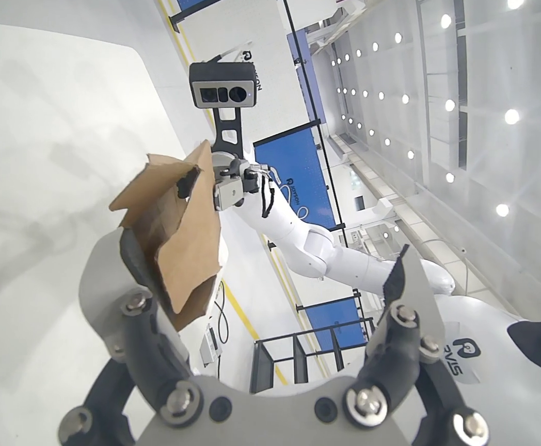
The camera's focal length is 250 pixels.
viewer distance to the white gridded ceiling near [477, 115]: 3.58 m.
viewer distance to pixel [126, 159]: 0.45 m.
viewer distance to pixel [188, 120]: 2.30 m.
viewer distance to pixel [396, 95]: 5.32 m.
viewer distance to pixel [444, 133]: 4.38 m.
viewer distance to pixel [390, 2]: 4.57 m.
nearest to cam (pixel [390, 235]|pixel [354, 405]): Pixel [354, 405].
pixel [354, 405] → the white gridded ceiling near [477, 115] length: 5.01 m.
